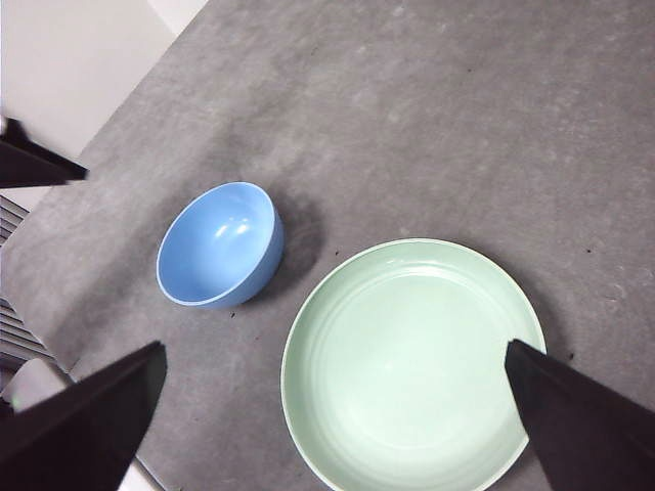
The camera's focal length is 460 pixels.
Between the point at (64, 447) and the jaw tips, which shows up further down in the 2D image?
The point at (64, 447)

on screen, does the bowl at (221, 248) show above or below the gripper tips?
Above

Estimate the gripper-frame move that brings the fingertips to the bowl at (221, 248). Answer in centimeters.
Left by 12.4 centimetres, down by 11.2 centimetres and forward by 35.9 centimetres

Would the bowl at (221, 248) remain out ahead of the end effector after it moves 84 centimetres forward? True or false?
False

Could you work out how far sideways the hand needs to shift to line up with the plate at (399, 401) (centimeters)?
Right by 4.7 centimetres

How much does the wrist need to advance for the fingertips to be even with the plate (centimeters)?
17.4 centimetres

